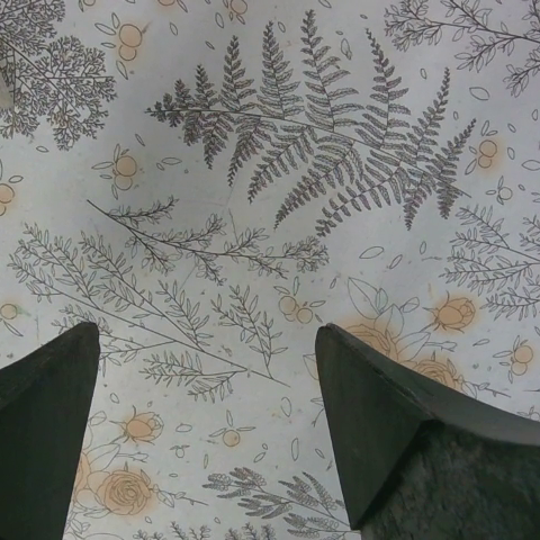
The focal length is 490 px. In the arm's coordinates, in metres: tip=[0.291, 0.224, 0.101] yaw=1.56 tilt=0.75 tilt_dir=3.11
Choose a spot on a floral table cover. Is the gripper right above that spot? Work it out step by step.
Floral table cover: at (262, 169)
Spot straight below the gripper: (205, 287)
Offset right in the picture ≈ 0.028 m
Offset up in the picture ≈ 0.059 m
Picture right, in the arm's axes = (cos(yaw), sin(yaw)) = (cos(1.56), sin(1.56)) = (0.011, 1.000)
Picture up, in the arm's axes = (-sin(yaw), cos(yaw)) = (-1.000, 0.011)
Move = offset right × picture right + offset up × picture up = 0.028 × (0.011, 1.000) + 0.059 × (-1.000, 0.011) = (-0.059, 0.029) m
Target = tip + move = (0.291, 0.224) + (-0.059, 0.029) = (0.232, 0.253) m
Length of the move = √((-0.059)² + 0.029²) = 0.066 m
Lined up (within 0.02 m)? 0.066 ≥ 0.02, so no
